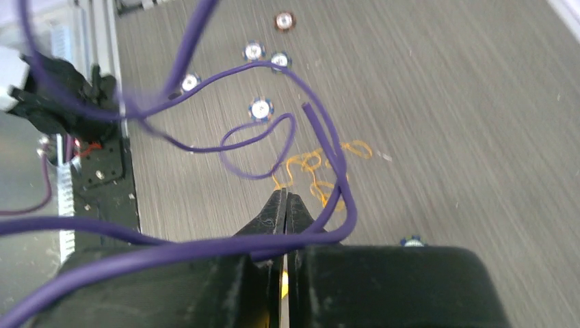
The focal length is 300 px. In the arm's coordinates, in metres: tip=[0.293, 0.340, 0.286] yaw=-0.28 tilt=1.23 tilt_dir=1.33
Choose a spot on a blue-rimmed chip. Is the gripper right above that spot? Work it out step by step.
Blue-rimmed chip: pixel (260, 109)
Going straight down, the gripper lands at: (311, 243)
Gap right in the picture ~ -0.076 m
Gap up in the picture ~ 0.204 m
Picture right, in the arm's axes = (cos(yaw), sin(yaw)) = (cos(-0.28), sin(-0.28)) = (0.961, -0.276)
Picture up, in the arm's axes = (-sin(yaw), cos(yaw)) = (0.276, 0.961)
Move = gap right * picture right + gap up * picture up = -0.076 * (0.961, -0.276) + 0.204 * (0.276, 0.961) = (-0.017, 0.217) m
Goal = tip + move = (0.293, 0.340) + (-0.017, 0.217) = (0.276, 0.557) m
Length of the move = sqrt((-0.017)**2 + 0.217**2) = 0.218 m
Lined up (within 0.02 m)? 0.218 >= 0.02, so no
